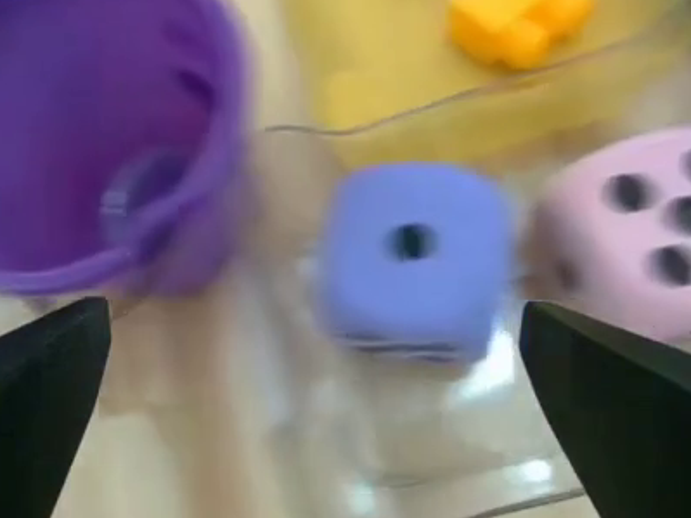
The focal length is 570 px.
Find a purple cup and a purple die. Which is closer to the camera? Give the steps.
Purple cup: pixel (85, 78), depth ≈ 32.2 cm
Purple die: pixel (416, 243), depth ≈ 23.7 cm
Compare the depths: 23.7 < 32.2
Closer to the camera: purple die
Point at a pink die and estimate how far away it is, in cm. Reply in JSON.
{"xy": [674, 226], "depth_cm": 21.8}
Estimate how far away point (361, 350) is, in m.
0.31
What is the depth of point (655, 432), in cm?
7.5
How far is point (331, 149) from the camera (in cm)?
35.8
